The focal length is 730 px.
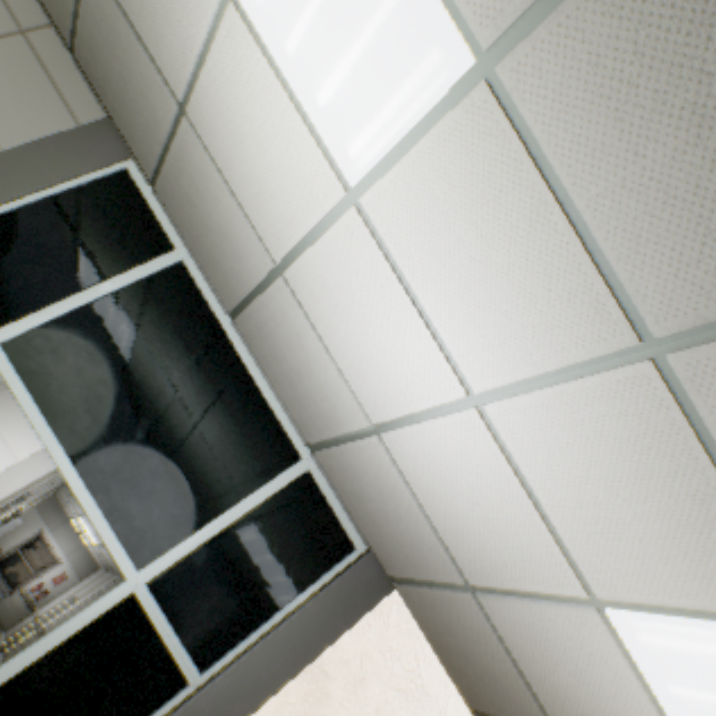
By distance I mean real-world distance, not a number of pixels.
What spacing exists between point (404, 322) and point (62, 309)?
92.0 inches

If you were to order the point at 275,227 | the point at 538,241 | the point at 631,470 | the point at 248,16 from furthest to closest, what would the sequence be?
the point at 275,227 → the point at 248,16 → the point at 631,470 → the point at 538,241

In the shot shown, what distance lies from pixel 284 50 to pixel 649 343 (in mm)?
1829

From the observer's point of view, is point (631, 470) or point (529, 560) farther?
point (529, 560)

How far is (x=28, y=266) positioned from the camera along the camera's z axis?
4.44 meters

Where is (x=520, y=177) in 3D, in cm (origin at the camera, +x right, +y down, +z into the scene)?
(52, -57, 222)

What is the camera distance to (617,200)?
1.98 metres

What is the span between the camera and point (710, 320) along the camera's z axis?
76.3 inches

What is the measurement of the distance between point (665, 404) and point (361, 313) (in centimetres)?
157

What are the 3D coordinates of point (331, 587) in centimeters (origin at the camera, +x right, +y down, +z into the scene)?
(-14, 142, 468)

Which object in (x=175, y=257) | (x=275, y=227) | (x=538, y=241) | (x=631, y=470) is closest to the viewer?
(x=538, y=241)

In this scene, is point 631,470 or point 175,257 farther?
point 175,257

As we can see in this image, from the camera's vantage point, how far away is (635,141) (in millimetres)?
1842

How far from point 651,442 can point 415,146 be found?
130 cm

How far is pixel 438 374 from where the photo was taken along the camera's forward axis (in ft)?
10.4

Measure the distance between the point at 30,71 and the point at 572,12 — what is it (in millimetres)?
3977

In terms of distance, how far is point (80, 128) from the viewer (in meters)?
4.67

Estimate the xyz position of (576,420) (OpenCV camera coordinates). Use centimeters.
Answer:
(80, 22, 259)

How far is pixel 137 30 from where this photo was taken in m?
3.82

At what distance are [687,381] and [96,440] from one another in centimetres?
341

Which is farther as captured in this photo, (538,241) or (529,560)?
(529,560)

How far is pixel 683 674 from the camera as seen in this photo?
112 inches

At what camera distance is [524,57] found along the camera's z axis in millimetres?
1984
